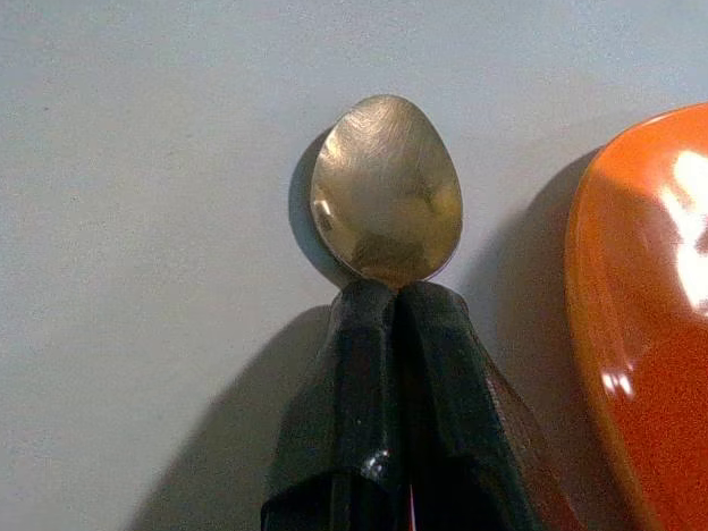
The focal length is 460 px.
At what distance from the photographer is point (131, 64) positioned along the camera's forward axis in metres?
0.12

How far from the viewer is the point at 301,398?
6.8cm

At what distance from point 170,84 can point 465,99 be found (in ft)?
0.28

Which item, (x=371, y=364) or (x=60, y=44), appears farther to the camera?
(x=60, y=44)

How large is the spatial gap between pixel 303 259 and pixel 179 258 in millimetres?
27

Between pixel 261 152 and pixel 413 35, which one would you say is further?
pixel 413 35

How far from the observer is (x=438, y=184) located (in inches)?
4.77

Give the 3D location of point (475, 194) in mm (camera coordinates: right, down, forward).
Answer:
(34, -20, 128)

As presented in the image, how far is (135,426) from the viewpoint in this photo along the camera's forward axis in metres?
0.09

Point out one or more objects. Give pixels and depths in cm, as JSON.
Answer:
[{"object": "gold spoon", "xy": [386, 203], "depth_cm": 11.5}]

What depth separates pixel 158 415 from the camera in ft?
0.29

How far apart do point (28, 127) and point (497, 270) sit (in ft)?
0.39

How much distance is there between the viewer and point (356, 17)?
0.14m

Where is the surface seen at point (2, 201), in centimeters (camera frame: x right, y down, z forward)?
(-7.4, -1.4, 9.7)

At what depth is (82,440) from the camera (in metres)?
0.08

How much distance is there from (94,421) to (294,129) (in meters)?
0.08

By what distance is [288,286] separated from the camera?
0.345 feet

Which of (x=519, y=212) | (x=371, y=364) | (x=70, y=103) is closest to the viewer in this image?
(x=371, y=364)
